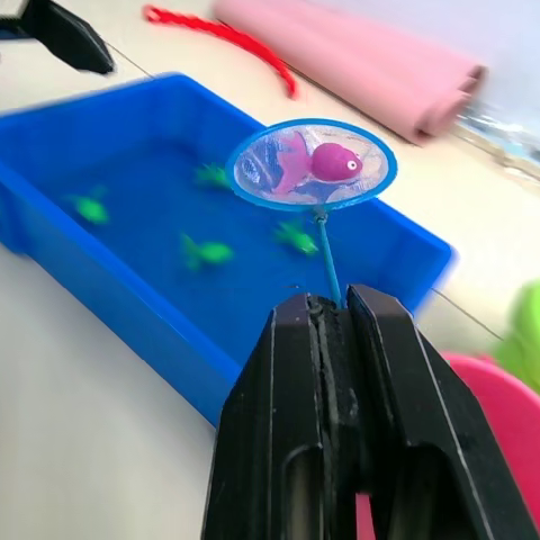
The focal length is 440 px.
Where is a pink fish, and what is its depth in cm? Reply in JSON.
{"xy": [332, 163], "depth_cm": 20.9}
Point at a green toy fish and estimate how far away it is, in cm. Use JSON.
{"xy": [89, 207], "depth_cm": 31.9}
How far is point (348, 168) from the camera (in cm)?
20.7
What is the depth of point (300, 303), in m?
0.078
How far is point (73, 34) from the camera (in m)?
0.273
